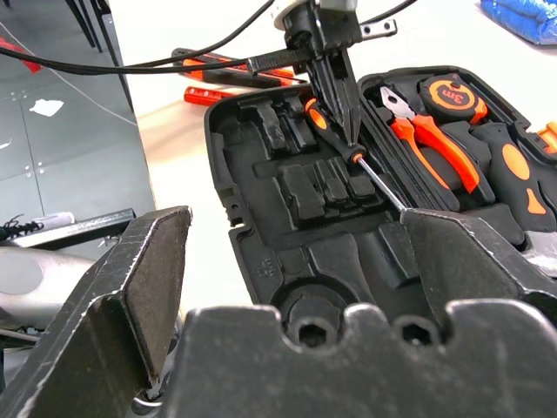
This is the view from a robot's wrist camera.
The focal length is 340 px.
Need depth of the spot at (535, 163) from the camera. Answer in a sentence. That's 11.6 inches.
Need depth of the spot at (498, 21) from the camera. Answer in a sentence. That's 18.5 inches.
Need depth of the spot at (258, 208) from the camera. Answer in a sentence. That's 10.7 inches.
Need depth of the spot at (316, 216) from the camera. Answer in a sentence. That's 10.1 inches.
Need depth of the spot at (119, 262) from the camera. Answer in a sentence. That's 2.5 inches.
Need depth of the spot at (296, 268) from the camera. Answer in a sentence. That's 9.2 inches.
